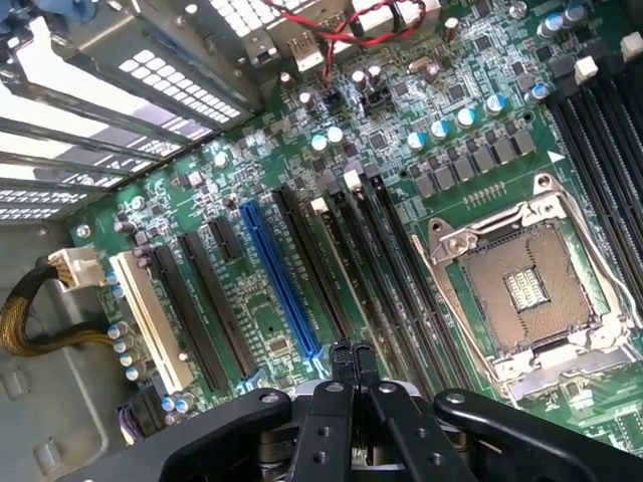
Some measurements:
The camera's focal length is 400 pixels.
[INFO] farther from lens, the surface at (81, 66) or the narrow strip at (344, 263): The narrow strip at (344, 263)
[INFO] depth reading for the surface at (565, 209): 194 millimetres
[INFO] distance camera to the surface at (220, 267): 230 millimetres
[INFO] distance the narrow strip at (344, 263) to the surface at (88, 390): 161 millimetres
